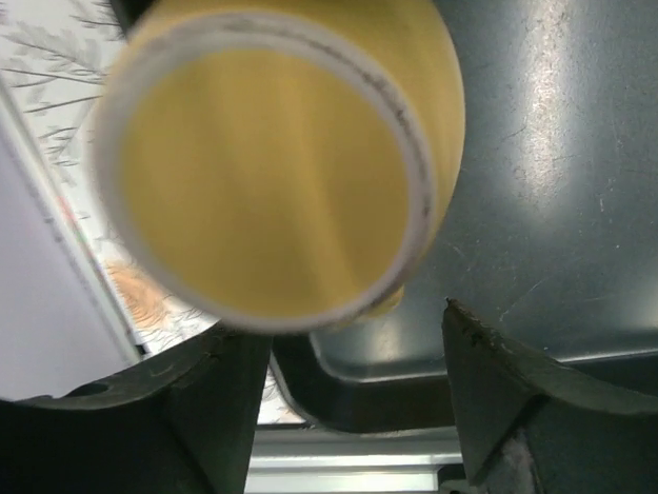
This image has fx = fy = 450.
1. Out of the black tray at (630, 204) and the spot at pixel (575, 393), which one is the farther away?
The black tray at (630, 204)
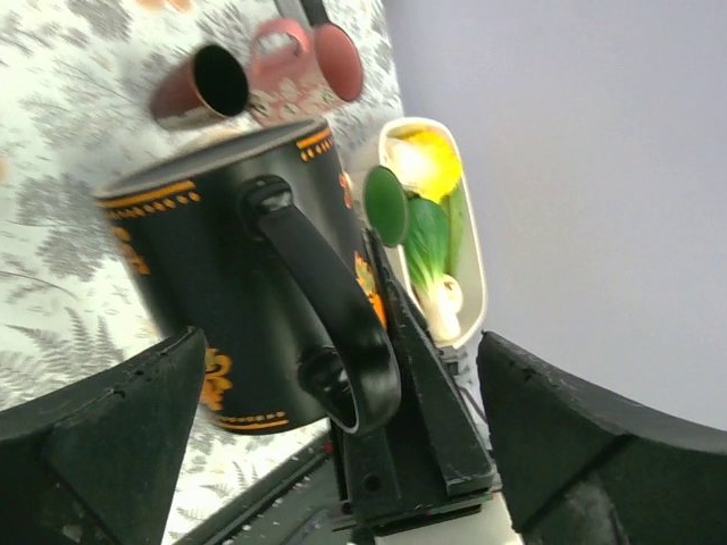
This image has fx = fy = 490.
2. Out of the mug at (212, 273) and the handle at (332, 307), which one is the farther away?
The mug
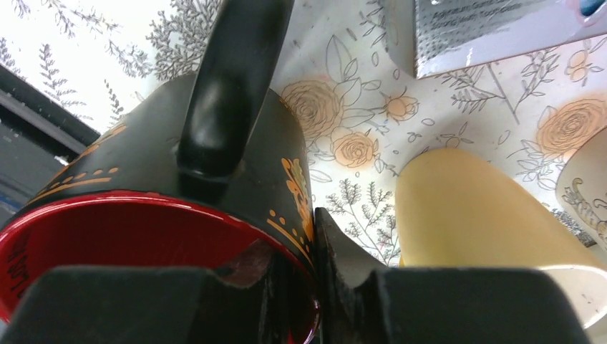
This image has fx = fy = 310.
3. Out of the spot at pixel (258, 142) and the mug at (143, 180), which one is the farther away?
The spot at pixel (258, 142)
